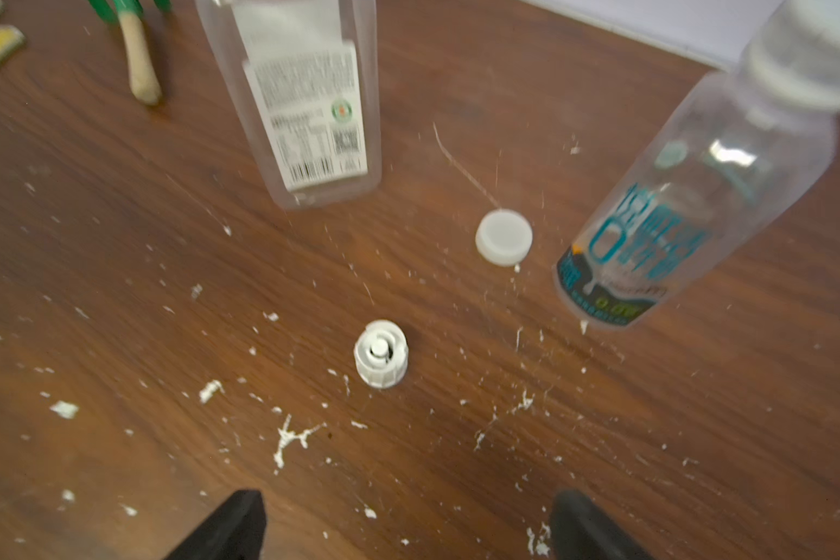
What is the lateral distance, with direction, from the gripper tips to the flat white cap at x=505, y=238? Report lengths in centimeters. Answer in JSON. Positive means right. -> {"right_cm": 8.6}
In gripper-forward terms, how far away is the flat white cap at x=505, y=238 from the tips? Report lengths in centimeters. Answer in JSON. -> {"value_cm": 21.4}
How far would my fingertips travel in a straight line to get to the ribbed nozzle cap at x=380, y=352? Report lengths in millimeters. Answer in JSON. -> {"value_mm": 132}
